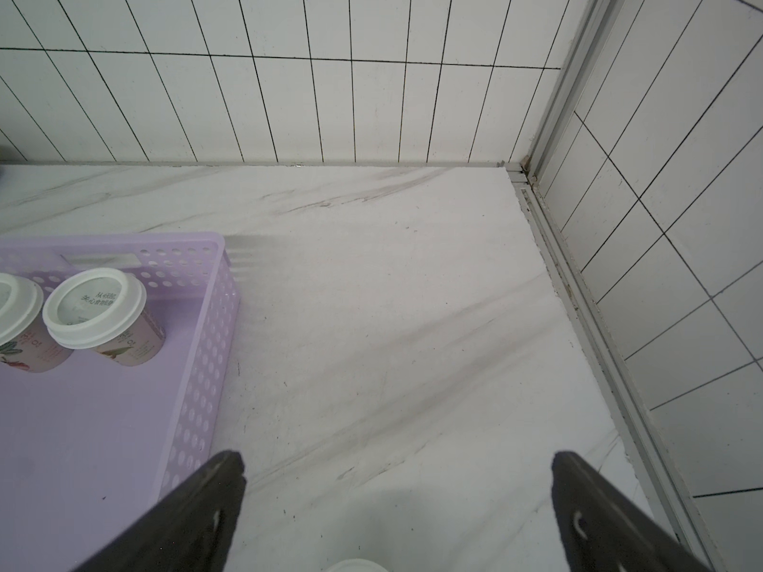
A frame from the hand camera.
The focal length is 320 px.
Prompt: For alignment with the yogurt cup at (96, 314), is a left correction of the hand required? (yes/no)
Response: yes

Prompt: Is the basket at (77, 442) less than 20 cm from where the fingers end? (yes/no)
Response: no

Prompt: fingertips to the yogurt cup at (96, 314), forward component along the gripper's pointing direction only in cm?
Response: approx. 17.6 cm

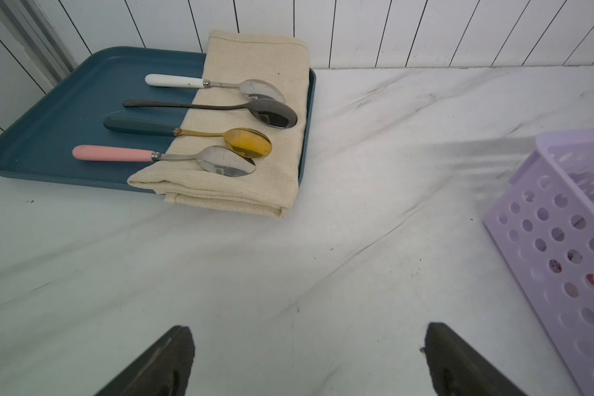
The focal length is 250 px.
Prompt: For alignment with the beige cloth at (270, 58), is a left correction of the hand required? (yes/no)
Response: yes

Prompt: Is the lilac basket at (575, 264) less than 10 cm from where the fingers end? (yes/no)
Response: no

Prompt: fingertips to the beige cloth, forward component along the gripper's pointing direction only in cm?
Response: approx. 29.7 cm

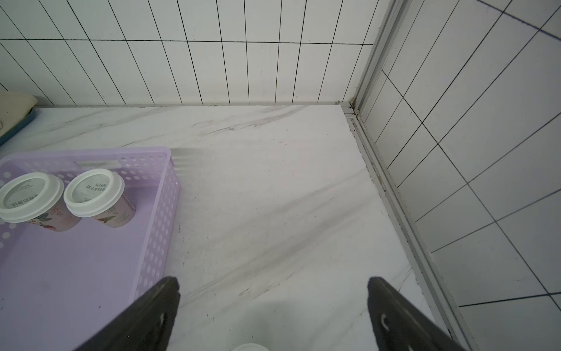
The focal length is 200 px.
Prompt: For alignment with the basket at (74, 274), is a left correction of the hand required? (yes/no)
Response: yes

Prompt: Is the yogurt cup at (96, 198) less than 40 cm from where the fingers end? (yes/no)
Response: yes

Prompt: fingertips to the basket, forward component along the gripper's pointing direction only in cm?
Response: approx. 13.1 cm

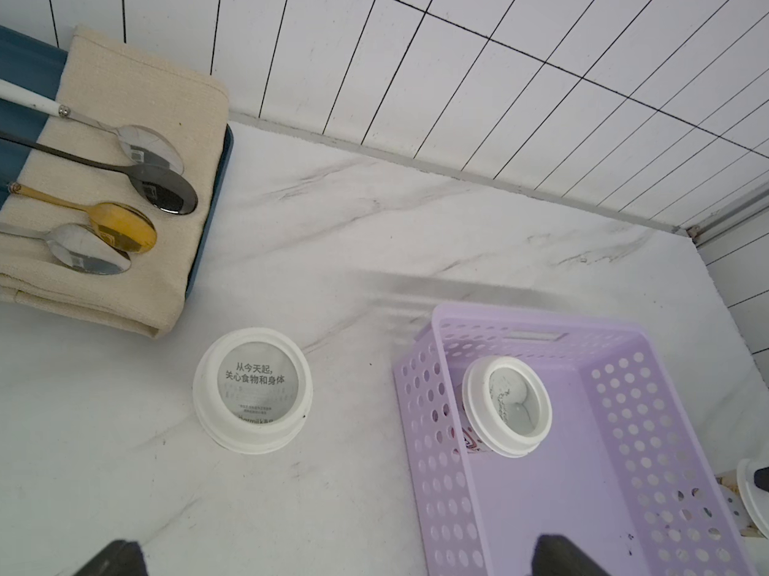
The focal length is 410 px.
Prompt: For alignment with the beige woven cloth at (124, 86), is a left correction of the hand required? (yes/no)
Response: yes

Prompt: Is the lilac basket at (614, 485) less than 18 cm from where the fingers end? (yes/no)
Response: no

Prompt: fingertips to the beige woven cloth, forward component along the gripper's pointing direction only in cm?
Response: approx. 34.8 cm

